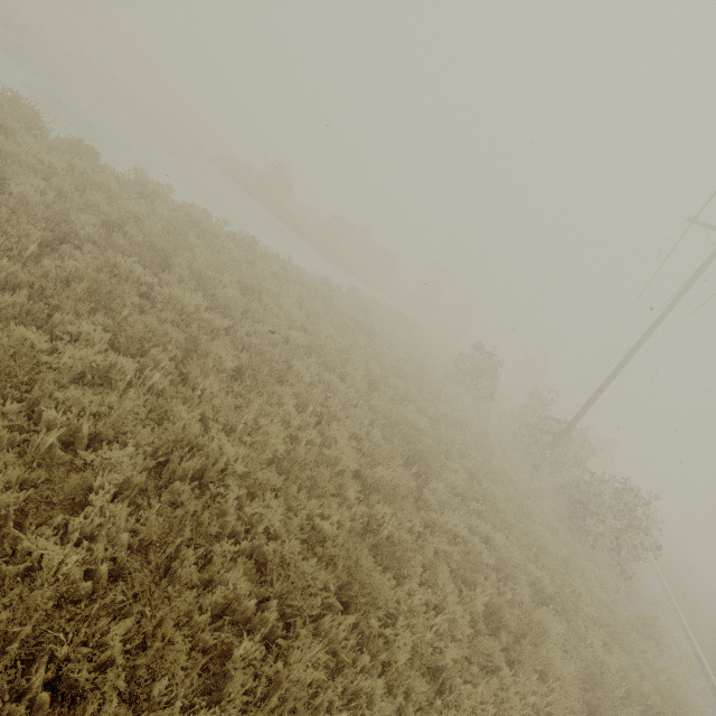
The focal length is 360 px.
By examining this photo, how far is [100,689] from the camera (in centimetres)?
240

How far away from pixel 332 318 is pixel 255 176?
23128mm

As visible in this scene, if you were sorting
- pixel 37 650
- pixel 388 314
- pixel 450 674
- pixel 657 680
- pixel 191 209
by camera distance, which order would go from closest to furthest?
pixel 37 650
pixel 450 674
pixel 657 680
pixel 191 209
pixel 388 314

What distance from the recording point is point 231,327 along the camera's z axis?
768 cm

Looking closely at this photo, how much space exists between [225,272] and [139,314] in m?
3.33

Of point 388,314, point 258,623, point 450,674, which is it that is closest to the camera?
point 258,623

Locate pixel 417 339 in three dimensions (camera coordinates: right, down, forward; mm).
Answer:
(3647, -1125, 21812)

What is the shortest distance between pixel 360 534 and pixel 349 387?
4000mm

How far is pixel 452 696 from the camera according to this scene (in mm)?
4316

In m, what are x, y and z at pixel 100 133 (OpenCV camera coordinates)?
(-9.39, -8.16, 13.03)

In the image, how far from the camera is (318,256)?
23.8 m

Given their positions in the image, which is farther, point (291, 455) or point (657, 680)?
point (657, 680)

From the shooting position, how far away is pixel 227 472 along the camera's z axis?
14.1ft

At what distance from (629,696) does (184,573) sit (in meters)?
8.49

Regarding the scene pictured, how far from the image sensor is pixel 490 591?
559cm

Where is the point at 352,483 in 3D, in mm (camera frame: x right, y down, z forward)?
(-83, 2068, 5883)

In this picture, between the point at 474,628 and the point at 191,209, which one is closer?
the point at 474,628

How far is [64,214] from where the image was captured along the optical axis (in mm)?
5906

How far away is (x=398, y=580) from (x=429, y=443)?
4.12 metres

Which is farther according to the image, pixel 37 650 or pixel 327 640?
pixel 327 640

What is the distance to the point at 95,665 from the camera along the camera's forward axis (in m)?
2.46
